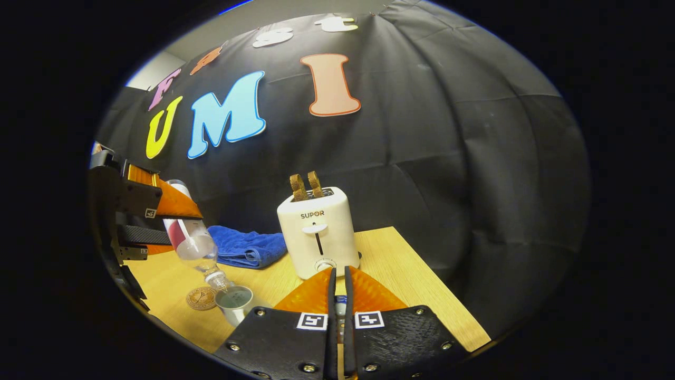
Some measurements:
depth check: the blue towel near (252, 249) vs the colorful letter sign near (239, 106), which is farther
colorful letter sign
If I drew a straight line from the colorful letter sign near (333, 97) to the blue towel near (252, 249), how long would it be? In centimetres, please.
51.8
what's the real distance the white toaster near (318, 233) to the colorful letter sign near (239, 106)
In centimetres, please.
50.2
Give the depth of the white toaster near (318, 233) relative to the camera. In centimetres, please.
24.7
